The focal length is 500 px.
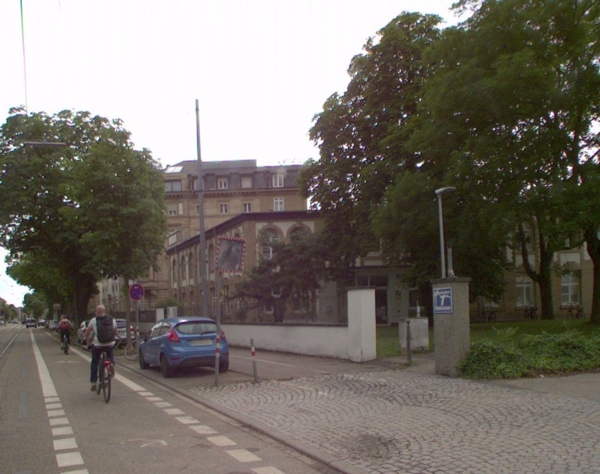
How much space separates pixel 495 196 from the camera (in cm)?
1727

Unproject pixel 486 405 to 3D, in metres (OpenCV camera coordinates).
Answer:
(2.71, 2.45, 7.35)

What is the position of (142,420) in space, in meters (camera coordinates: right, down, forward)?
(-2.31, 2.62, 6.86)

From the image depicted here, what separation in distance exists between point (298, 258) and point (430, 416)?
2005 centimetres

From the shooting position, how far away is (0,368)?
13.8 m

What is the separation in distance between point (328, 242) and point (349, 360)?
14.7m

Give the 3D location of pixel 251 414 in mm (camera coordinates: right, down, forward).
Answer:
(-750, 2665, 7333)

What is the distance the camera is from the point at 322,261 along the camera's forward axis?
30.2m

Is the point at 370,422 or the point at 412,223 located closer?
the point at 370,422

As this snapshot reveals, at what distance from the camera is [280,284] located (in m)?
27.5

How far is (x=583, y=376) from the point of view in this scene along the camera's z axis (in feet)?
31.0

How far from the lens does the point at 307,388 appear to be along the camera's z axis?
922 cm

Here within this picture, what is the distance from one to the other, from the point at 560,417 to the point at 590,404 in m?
0.92

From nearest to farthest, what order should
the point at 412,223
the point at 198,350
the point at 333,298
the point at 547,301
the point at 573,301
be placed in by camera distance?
the point at 198,350 → the point at 412,223 → the point at 547,301 → the point at 333,298 → the point at 573,301

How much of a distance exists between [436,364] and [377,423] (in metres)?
4.10

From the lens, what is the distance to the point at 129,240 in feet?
67.2

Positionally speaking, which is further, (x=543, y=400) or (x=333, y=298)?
(x=333, y=298)

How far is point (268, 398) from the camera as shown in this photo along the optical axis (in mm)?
8583

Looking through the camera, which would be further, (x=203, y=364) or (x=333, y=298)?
(x=333, y=298)

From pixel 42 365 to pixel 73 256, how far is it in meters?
21.7

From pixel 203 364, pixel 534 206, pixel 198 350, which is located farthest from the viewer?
pixel 534 206

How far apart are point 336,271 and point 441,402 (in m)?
19.2

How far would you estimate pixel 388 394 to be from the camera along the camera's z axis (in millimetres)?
8457
